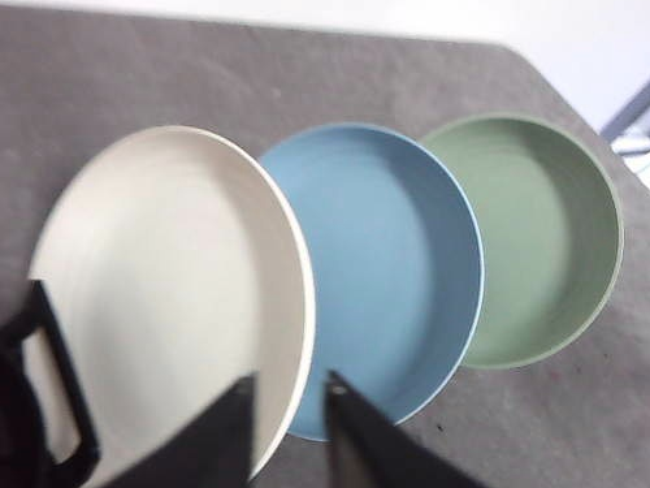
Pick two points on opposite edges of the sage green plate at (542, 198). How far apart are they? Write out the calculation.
Real span: about 18.8 cm
Edge pixels: (509, 114), (554, 351)
Span in pixels = sqrt((554 - 509)^2 + (351 - 114)^2) = 241 px
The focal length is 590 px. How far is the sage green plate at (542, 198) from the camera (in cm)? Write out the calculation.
Distance = focal length * real span / span in pixels = 590 * 18.8 / 241 = 46.0 cm
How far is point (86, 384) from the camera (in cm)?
33.8
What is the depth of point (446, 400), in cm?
49.8
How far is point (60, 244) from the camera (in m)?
0.355
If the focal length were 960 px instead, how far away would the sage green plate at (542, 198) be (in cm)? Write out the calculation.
Distance = focal length * real span / span in pixels = 960 * 18.8 / 241 = 74.9 cm
